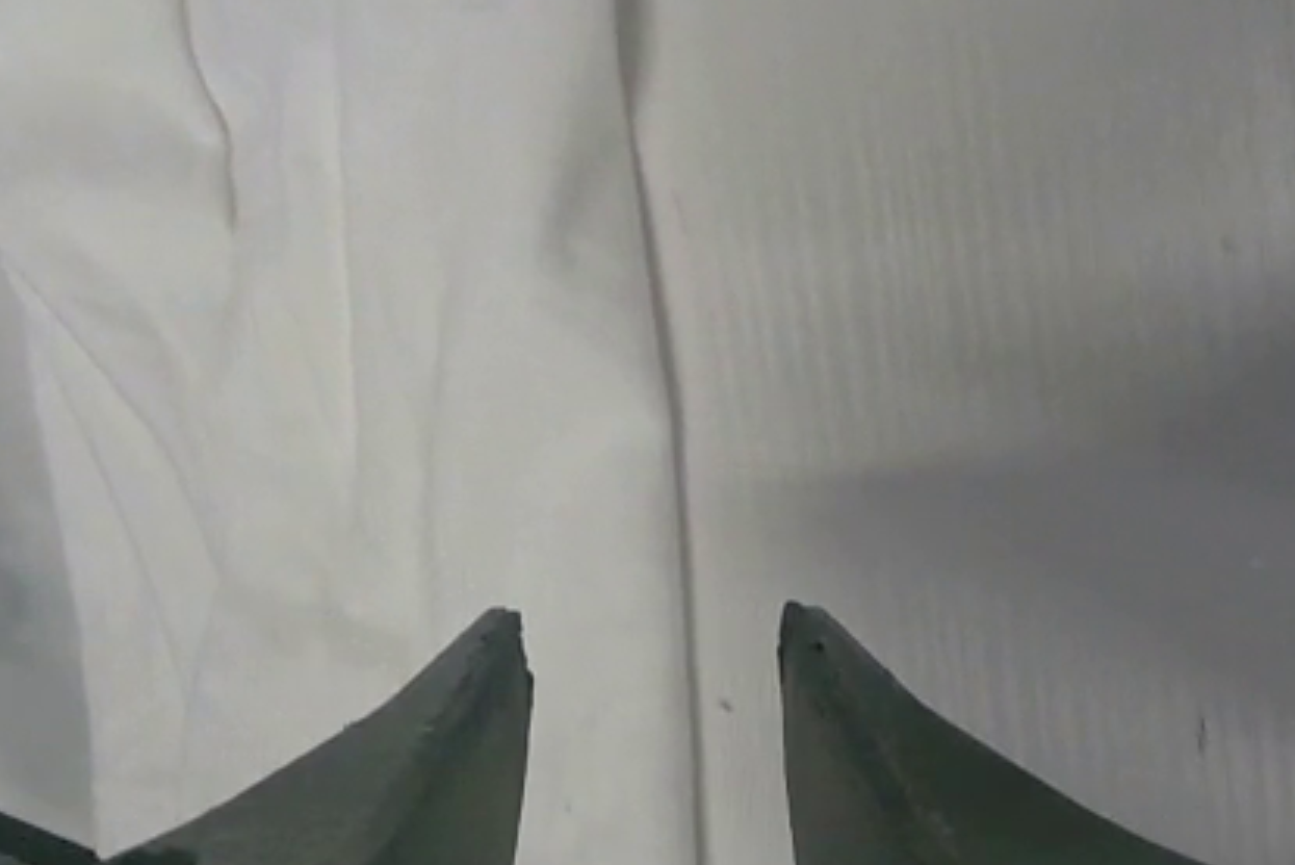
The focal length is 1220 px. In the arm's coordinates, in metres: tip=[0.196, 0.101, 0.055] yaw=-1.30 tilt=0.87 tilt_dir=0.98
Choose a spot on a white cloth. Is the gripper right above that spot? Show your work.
White cloth: pixel (269, 101)
Spot straight below the gripper: (841, 538)
Offset right in the picture: about -0.129 m
Offset up in the picture: about 0.067 m
Picture right, in the arm's axes = (cos(yaw), sin(yaw)) = (cos(-1.30), sin(-1.30)) = (0.267, -0.964)
Picture up, in the arm's axes = (-sin(yaw), cos(yaw)) = (0.964, 0.267)
Move = offset right * picture right + offset up * picture up = -0.129 * (0.267, -0.964) + 0.067 * (0.964, 0.267) = (0.030, 0.142) m
Goal = tip + move = (0.196, 0.101) + (0.030, 0.142) = (0.226, 0.243) m
Distance to move = sqrt(0.030^2 + 0.142^2) = 0.145 m
Lined up (within 0.02 m)? 0.145 >= 0.02, so no
